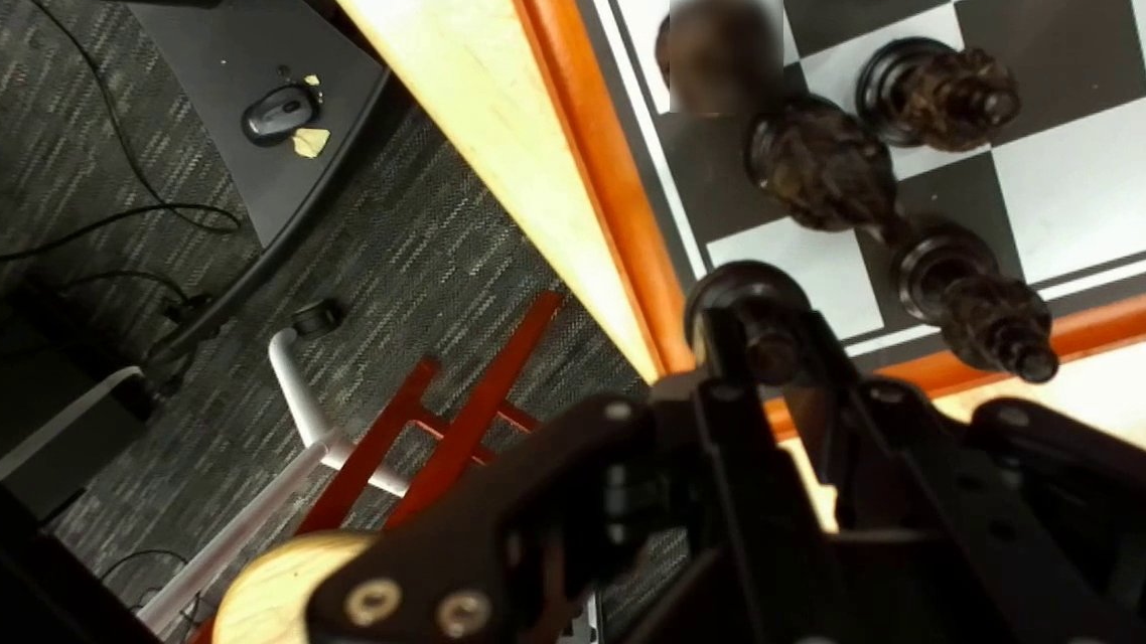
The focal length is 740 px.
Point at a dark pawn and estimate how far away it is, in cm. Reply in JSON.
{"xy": [938, 97], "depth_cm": 14.6}
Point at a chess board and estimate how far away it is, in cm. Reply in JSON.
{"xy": [1117, 194], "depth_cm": 19.4}
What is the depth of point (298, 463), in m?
1.11
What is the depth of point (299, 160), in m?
1.16
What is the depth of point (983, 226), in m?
0.20
